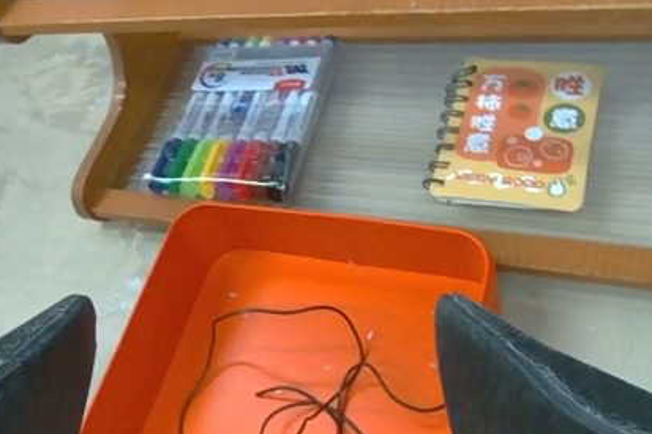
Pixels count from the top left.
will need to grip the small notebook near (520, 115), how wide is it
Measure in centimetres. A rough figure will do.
roughly 8 centimetres
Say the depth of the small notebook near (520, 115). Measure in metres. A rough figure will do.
roughly 0.40 metres
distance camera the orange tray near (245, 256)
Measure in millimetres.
roughly 443 millimetres
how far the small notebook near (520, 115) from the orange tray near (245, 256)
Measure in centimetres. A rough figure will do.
roughly 19 centimetres
